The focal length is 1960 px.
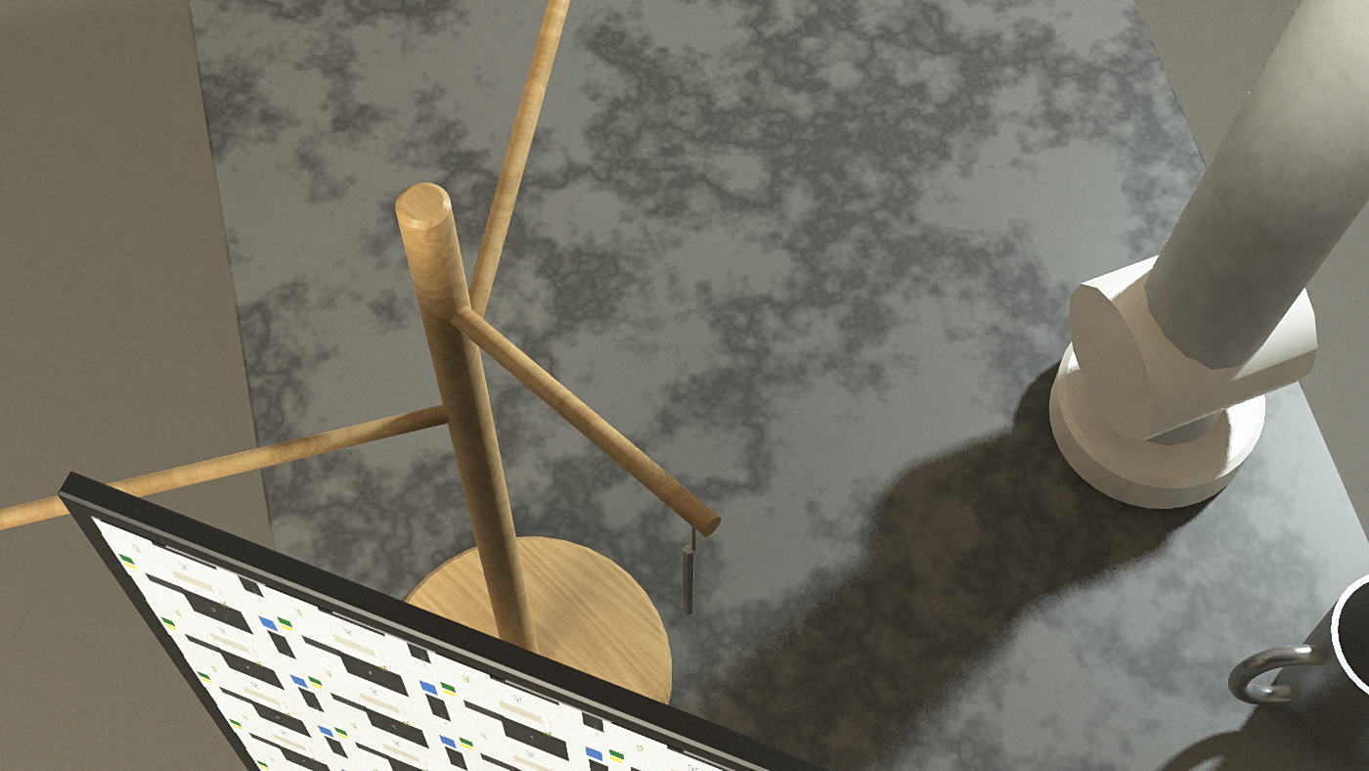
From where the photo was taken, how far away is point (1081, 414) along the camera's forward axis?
1066mm

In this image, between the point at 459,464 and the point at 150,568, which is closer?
the point at 150,568

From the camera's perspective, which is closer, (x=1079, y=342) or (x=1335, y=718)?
(x=1335, y=718)

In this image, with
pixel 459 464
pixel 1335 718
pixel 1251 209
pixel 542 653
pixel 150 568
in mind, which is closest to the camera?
pixel 150 568

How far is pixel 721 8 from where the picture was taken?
4.055ft

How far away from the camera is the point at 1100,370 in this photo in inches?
40.20

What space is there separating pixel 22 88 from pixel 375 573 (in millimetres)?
1305

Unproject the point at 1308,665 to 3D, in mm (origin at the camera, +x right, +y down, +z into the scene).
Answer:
(308, 138, 969)

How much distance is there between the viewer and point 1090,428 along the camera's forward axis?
1.062m

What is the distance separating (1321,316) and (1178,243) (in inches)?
46.69

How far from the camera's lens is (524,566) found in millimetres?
1048

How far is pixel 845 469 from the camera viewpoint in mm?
1089

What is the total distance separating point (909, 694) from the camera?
3.378ft

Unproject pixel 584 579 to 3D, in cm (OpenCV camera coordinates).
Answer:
(-5.3, 10.3, 104.4)

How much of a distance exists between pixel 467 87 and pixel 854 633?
419 mm

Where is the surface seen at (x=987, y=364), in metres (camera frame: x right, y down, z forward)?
(0.173, -0.012, 1.119)

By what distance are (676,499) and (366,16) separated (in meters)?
0.691

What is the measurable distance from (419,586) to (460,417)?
12.73 inches

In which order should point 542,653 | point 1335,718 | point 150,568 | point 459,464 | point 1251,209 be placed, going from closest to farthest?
point 150,568 → point 459,464 → point 1251,209 → point 1335,718 → point 542,653

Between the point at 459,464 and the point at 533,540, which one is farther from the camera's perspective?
the point at 533,540

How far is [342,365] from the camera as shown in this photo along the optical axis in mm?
1119

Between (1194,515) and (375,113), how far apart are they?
539 mm

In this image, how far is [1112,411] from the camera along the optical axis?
1.025 meters
